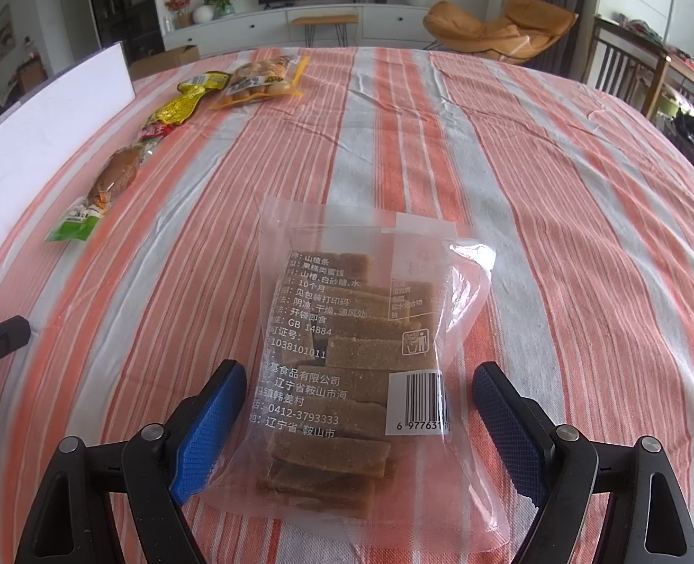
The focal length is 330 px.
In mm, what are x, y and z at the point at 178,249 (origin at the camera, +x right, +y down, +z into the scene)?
(-94, -18, 165)

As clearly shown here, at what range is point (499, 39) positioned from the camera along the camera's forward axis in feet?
3.792

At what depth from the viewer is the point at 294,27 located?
6.559 feet

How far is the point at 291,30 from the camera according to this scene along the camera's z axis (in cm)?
202.4

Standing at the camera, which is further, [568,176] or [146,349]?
[568,176]

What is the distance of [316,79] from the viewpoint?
31.3cm

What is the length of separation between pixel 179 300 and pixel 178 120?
8.75 inches

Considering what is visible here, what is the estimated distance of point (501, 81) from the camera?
0.329 meters

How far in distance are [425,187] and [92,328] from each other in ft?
0.677

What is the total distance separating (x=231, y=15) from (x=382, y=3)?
50.04 inches

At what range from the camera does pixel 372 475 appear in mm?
83

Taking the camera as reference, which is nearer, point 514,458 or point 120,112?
point 514,458

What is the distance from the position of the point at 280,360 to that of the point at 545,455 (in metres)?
0.081

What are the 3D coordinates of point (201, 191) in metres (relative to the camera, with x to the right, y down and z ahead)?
(-0.097, -0.059, 0.195)

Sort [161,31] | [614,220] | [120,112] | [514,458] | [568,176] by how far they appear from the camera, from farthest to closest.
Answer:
[161,31] > [120,112] > [568,176] > [614,220] > [514,458]

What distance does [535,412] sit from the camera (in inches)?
3.02

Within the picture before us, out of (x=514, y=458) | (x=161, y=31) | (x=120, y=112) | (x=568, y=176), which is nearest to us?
(x=514, y=458)

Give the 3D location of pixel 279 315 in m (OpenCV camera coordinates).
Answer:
(-0.023, 0.011, 0.108)

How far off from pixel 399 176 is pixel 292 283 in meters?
0.115

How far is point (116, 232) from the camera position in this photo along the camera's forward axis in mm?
178

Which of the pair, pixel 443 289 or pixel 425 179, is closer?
pixel 443 289

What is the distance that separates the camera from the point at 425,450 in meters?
0.102

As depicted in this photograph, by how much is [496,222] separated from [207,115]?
0.924 ft
